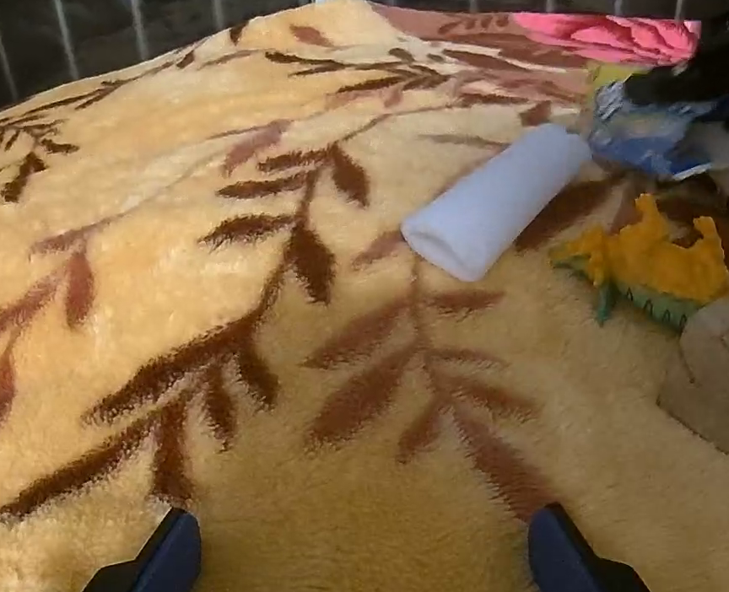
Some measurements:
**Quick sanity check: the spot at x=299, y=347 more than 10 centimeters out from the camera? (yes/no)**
yes

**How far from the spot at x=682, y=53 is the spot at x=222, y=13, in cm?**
56.6 centimeters

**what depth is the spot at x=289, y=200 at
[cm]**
23.6 centimeters

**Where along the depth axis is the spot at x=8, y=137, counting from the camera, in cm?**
35.9 centimeters

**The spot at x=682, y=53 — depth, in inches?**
19.0 inches

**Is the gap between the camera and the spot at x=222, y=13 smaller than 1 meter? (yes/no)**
yes

